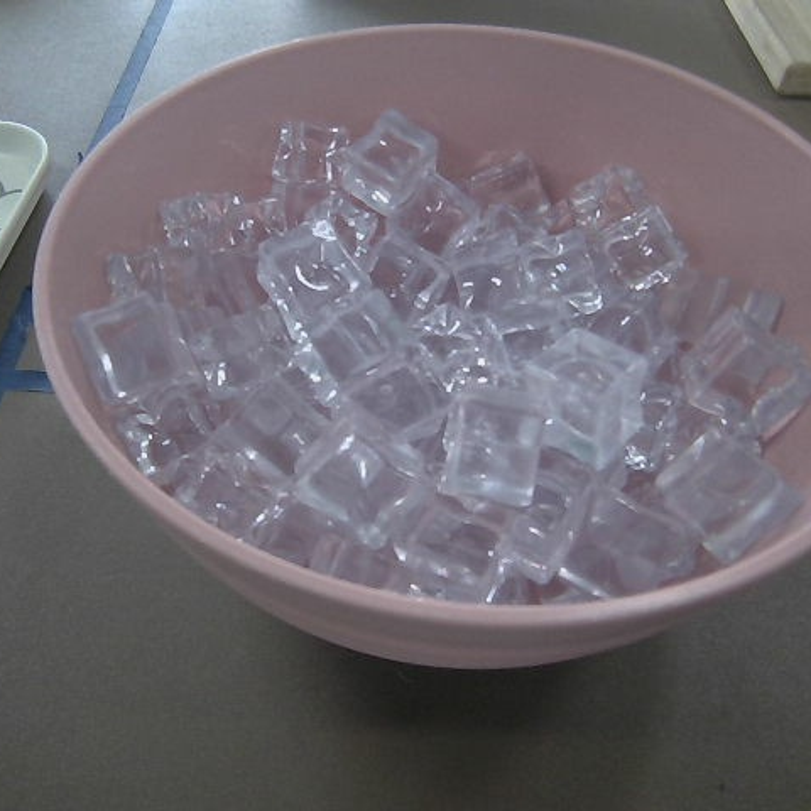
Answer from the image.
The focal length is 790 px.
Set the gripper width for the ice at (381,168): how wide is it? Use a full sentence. Edge to edge, the ice at (381,168) spans 3.2 cm.
